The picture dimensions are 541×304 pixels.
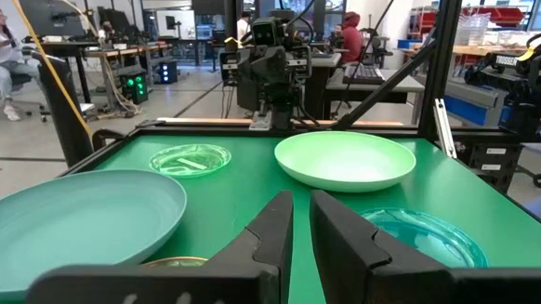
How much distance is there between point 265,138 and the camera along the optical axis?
0.750 m

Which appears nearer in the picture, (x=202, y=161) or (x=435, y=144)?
(x=202, y=161)

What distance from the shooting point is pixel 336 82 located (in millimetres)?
1224

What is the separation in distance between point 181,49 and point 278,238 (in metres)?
6.156

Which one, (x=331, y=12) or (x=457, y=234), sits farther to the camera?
(x=331, y=12)

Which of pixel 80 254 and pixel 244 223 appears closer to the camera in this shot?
pixel 80 254

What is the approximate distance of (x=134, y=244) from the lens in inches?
13.90

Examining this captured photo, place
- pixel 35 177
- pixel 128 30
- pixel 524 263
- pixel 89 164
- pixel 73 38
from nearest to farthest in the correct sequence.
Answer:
pixel 524 263 → pixel 89 164 → pixel 35 177 → pixel 73 38 → pixel 128 30

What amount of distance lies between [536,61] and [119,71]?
5186 mm

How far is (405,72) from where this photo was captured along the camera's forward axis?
72.7 cm

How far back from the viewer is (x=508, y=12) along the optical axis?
3.812 meters

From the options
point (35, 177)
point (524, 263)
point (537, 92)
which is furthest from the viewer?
point (35, 177)

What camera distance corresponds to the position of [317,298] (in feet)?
0.951

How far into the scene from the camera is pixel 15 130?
363.8 cm

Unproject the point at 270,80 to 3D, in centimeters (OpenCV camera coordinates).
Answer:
(0.1, -13.5, 57.0)

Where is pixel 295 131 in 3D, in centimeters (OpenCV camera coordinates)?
(6.2, -5.2, 76.8)

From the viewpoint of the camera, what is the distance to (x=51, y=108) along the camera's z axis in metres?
1.478

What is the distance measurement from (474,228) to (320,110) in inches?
33.96

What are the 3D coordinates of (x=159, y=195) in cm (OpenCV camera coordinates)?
(-16.5, 6.5, 44.5)

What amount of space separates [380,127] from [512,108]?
0.318 meters

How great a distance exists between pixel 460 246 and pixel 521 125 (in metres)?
0.594

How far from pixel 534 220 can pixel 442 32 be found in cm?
45.0

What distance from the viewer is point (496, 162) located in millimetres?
756
